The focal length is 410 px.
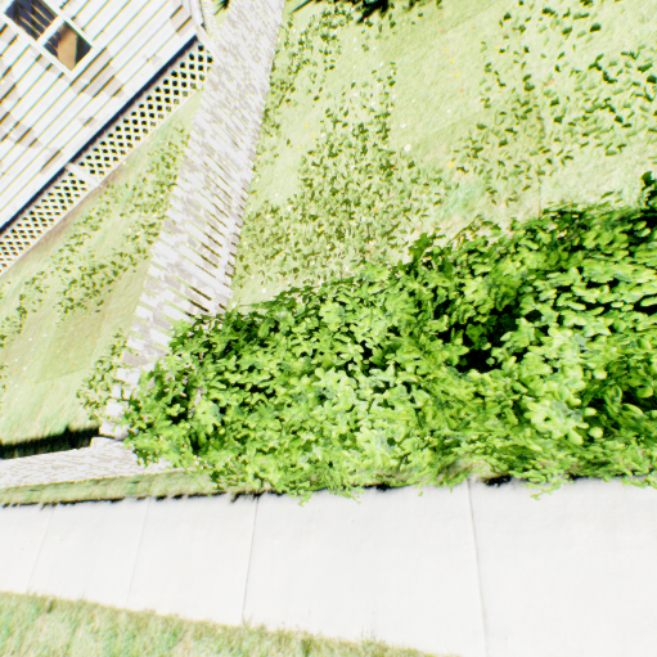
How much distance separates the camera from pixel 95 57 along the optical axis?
10.1 metres

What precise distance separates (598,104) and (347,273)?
311 centimetres

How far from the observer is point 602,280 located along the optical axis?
1.68 metres

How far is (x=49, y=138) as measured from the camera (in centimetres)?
1112

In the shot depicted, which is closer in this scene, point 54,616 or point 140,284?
point 54,616

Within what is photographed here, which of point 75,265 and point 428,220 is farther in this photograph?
point 75,265

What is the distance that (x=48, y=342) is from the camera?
939cm

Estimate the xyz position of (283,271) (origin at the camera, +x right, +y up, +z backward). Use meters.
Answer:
(-0.61, 0.79, -5.85)

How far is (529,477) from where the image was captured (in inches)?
110

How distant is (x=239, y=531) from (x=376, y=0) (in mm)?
9107

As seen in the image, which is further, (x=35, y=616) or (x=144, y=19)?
(x=144, y=19)

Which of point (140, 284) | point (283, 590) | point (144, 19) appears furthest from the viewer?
point (144, 19)

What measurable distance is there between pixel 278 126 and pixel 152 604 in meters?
7.49

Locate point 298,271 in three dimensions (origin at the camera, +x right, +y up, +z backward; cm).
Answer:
(-38, 76, -565)

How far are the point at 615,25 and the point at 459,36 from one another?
2.11 metres

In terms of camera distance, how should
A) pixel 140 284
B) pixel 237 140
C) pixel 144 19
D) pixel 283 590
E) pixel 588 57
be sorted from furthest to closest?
pixel 144 19, pixel 140 284, pixel 237 140, pixel 588 57, pixel 283 590

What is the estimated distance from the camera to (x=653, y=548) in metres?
2.42

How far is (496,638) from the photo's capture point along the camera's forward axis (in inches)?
105

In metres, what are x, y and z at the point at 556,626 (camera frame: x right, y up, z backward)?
(1.47, -1.93, -2.52)

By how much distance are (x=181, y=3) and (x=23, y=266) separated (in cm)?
859

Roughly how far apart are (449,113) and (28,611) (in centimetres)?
857

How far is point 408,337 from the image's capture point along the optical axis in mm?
2249

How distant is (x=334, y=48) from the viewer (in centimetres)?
788
